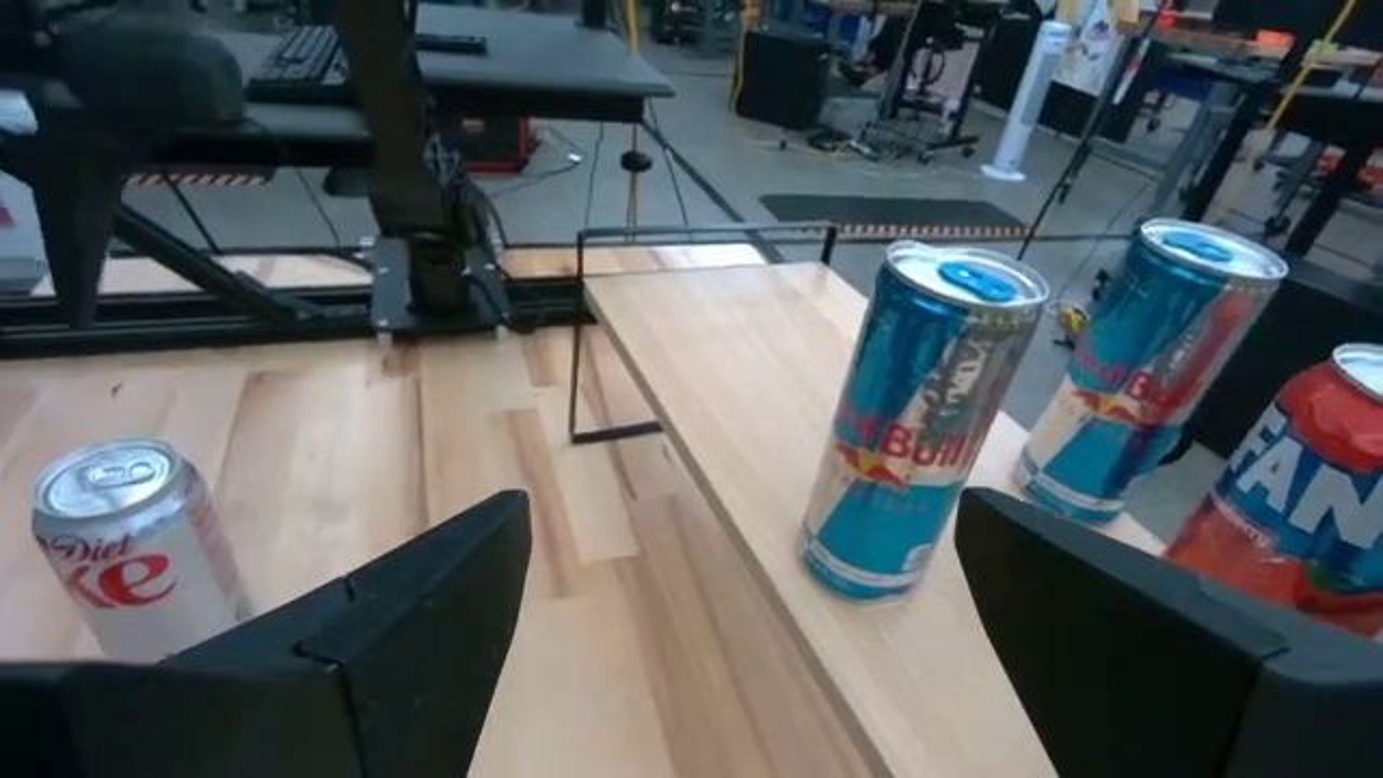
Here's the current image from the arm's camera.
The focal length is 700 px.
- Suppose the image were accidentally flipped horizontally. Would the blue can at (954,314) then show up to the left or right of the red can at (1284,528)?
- right
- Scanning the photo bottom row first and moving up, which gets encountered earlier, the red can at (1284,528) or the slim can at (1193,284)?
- the red can
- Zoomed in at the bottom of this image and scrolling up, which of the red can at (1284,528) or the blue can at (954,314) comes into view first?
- the red can
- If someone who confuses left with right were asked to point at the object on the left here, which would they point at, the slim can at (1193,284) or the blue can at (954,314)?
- the slim can
